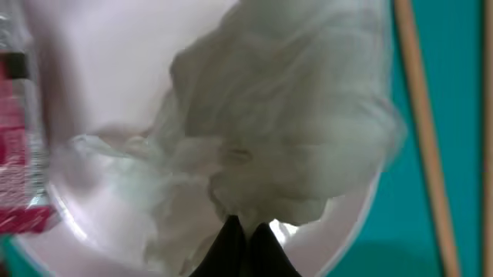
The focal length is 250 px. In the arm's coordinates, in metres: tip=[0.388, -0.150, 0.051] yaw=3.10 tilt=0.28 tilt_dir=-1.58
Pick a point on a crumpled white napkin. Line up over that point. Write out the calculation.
Crumpled white napkin: pixel (293, 131)
Where the gripper would land: (246, 189)
Offset right in the picture ≈ 0.024 m
Offset up in the picture ≈ 0.031 m
Picture right, in the arm's axes = (cos(yaw), sin(yaw)) = (cos(3.10), sin(3.10)) = (-0.999, 0.042)
Picture up, in the arm's axes = (-sin(yaw), cos(yaw)) = (-0.042, -0.999)
Move = offset right × picture right + offset up × picture up = 0.024 × (-0.999, 0.042) + 0.031 × (-0.042, -0.999) = (-0.025, -0.030) m
Goal = tip + move = (0.388, -0.150) + (-0.025, -0.030) = (0.363, -0.180) m
Distance to move = √((-0.025)² + (-0.030)²) = 0.039 m
Already lined up (within 0.02 m)? 0.039 ≥ 0.02, so no
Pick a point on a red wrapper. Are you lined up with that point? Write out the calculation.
Red wrapper: pixel (23, 162)
Where the gripper would land: (246, 189)
Offset right in the picture ≈ -0.097 m
Offset up in the picture ≈ 0.020 m
Picture right, in the arm's axes = (cos(yaw), sin(yaw)) = (cos(3.10), sin(3.10)) = (-0.999, 0.042)
Picture up, in the arm's axes = (-sin(yaw), cos(yaw)) = (-0.042, -0.999)
Move = offset right × picture right + offset up × picture up = -0.097 × (-0.999, 0.042) + 0.020 × (-0.042, -0.999) = (0.096, -0.024) m
Goal = tip + move = (0.388, -0.150) + (0.096, -0.024) = (0.484, -0.174) m
Distance to move = √(0.096² + (-0.024)²) = 0.099 m
Lined up (within 0.02 m)? 0.099 ≥ 0.02, so no
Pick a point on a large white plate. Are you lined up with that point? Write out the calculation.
Large white plate: pixel (116, 70)
Where the gripper would land: (246, 189)
Offset right in the picture ≈ -0.067 m
Offset up in the picture ≈ 0.061 m
Picture right, in the arm's axes = (cos(yaw), sin(yaw)) = (cos(3.10), sin(3.10)) = (-0.999, 0.042)
Picture up, in the arm's axes = (-sin(yaw), cos(yaw)) = (-0.042, -0.999)
Move = offset right × picture right + offset up × picture up = -0.067 × (-0.999, 0.042) + 0.061 × (-0.042, -0.999) = (0.064, -0.064) m
Goal = tip + move = (0.388, -0.150) + (0.064, -0.064) = (0.452, -0.214) m
Distance to move = √(0.064² + (-0.064)²) = 0.091 m
Lined up (within 0.02 m)? 0.091 ≥ 0.02, so no
